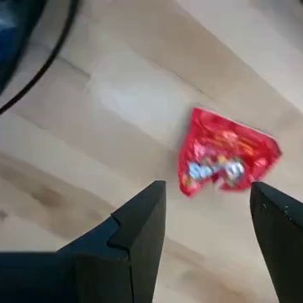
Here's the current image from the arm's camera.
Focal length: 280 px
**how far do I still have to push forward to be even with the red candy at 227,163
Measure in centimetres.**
10.0

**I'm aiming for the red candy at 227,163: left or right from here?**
right

